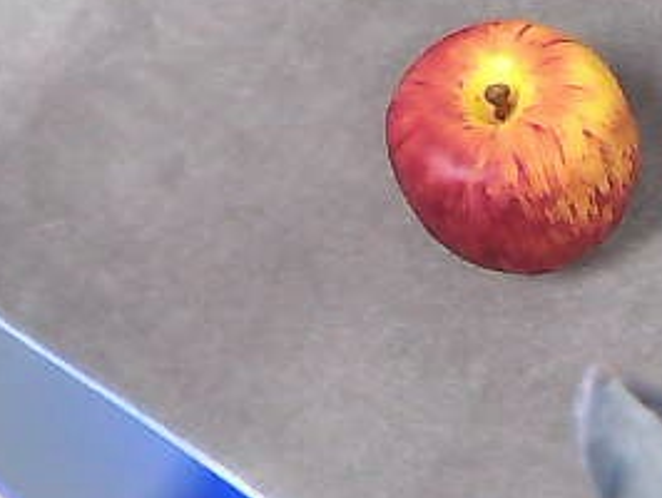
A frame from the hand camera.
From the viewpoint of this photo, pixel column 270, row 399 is 15.0 inches away.
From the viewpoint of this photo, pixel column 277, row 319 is 15.4 inches away.
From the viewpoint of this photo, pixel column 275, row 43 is 17.3 inches away.
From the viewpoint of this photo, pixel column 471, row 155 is 12.6 inches away.
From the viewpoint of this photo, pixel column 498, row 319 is 14.5 inches away.
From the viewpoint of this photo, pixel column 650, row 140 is 14.7 inches away.
